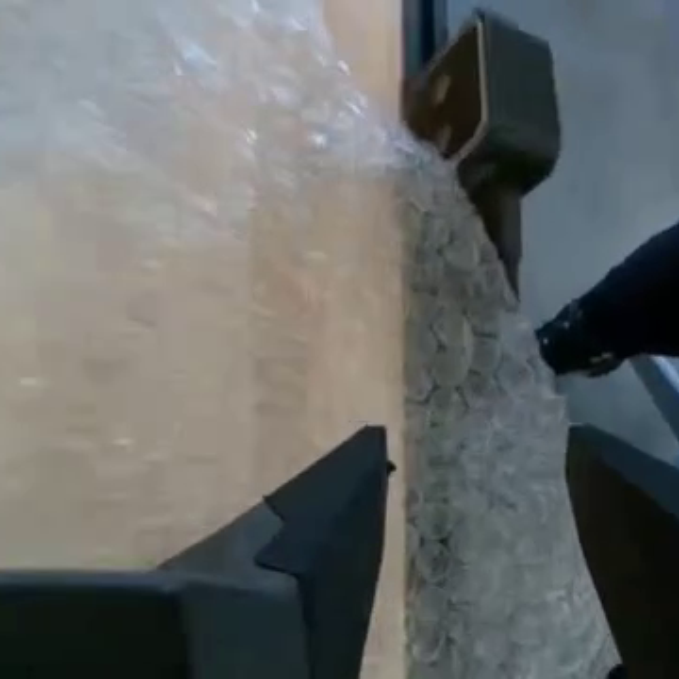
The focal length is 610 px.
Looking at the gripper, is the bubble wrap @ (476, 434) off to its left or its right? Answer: right
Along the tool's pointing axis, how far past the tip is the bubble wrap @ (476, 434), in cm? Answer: 5.9 centimeters
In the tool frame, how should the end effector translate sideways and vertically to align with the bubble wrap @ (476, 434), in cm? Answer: 1.1 centimeters right, then 2.8 centimeters down
